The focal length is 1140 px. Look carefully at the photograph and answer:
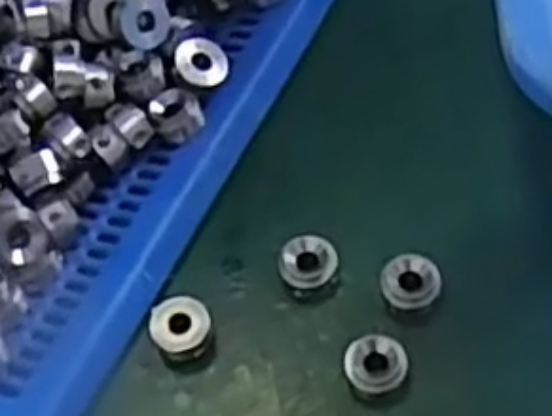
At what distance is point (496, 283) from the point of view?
380 millimetres

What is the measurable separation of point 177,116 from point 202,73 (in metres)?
0.02

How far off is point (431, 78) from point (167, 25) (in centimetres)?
9.8

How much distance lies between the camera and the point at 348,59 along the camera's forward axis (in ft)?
1.43

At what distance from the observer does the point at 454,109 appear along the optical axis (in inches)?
16.06

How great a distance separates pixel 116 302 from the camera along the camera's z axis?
1.238 feet

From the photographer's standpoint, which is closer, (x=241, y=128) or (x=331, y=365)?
(x=331, y=365)

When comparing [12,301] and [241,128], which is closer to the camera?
[12,301]

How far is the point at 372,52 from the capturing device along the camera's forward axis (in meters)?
0.43

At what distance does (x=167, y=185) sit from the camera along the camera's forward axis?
0.40m

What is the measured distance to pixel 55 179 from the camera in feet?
1.28

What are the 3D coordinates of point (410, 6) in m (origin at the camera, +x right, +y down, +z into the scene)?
(0.052, -0.077, 0.441)

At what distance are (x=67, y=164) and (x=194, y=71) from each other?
59 mm

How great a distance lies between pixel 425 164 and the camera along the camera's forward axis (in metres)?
0.40

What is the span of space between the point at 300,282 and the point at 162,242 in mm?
49

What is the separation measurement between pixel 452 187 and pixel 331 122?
55mm

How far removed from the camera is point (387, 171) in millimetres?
402

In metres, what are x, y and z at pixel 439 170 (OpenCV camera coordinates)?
(0.057, -0.013, 0.396)

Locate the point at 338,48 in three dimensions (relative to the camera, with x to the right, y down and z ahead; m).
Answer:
(0.024, -0.061, 0.438)

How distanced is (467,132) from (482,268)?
51 mm
